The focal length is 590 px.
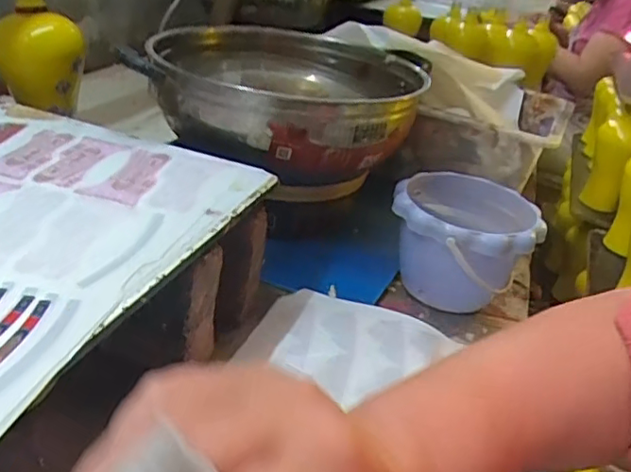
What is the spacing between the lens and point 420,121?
847mm

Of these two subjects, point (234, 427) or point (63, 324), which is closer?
point (234, 427)

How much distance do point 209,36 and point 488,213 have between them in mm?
458

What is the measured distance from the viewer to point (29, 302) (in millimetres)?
354

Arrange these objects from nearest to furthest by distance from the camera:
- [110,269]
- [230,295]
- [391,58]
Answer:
[110,269], [230,295], [391,58]

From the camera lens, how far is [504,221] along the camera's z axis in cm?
68.9

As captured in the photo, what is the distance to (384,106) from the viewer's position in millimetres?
603

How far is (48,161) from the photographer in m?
0.52

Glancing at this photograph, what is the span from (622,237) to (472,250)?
0.58 metres

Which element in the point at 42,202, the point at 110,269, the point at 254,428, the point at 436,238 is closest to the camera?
the point at 254,428

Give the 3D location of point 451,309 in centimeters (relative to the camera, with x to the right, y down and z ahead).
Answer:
(14.7, 8.0, 63.7)

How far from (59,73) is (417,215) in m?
0.45

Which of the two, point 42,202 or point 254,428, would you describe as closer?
point 254,428

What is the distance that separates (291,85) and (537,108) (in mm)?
531

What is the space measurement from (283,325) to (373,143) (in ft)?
0.70

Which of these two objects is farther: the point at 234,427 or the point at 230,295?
the point at 230,295

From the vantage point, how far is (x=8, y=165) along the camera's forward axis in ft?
1.67

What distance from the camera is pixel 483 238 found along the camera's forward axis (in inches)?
21.98

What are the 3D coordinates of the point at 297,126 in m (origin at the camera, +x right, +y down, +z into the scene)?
(-0.018, -0.107, 0.575)

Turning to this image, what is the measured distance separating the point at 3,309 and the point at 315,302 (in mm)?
326

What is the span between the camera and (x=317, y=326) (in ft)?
1.89

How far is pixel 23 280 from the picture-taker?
37.1 cm

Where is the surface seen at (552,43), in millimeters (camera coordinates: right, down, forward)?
(580, -471, 1435)
